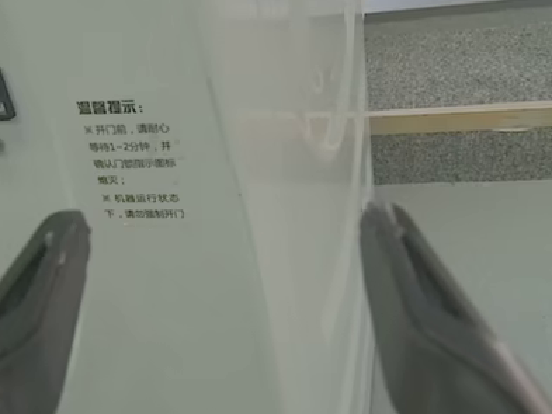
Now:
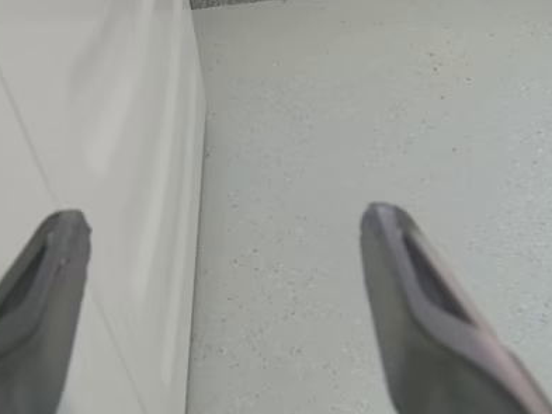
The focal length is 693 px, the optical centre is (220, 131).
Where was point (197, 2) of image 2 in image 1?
[376, 179]
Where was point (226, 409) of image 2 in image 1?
out of view
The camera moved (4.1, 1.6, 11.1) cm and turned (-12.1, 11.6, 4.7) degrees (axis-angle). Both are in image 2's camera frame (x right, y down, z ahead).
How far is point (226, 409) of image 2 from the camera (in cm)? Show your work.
In image 1: out of view, so can't triangulate
Depth by eye ≈ 51.3 cm
